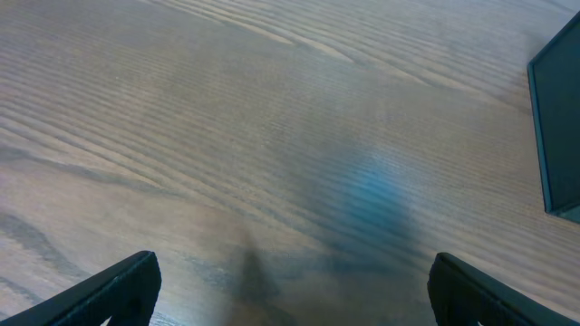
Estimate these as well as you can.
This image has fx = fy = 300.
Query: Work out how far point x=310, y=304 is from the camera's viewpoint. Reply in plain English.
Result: It's about 172 millimetres away.
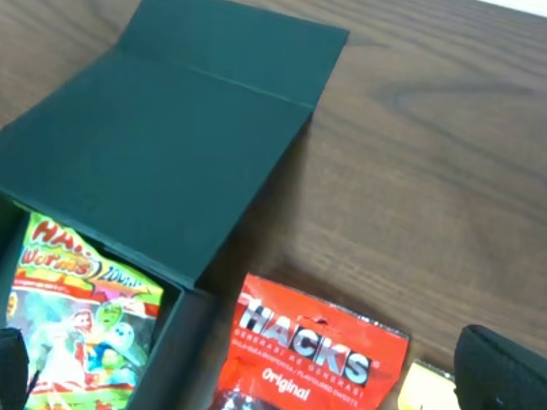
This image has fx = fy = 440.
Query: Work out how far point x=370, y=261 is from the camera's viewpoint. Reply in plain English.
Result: It's about 320 millimetres away.
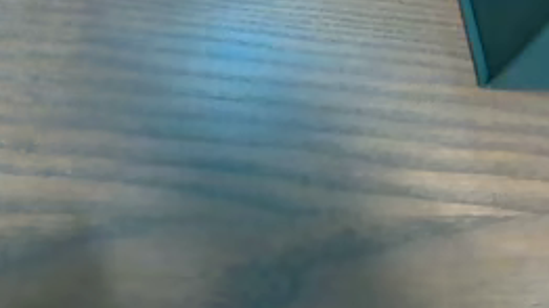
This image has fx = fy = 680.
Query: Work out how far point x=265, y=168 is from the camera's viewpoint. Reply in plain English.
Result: It's about 201 millimetres away.
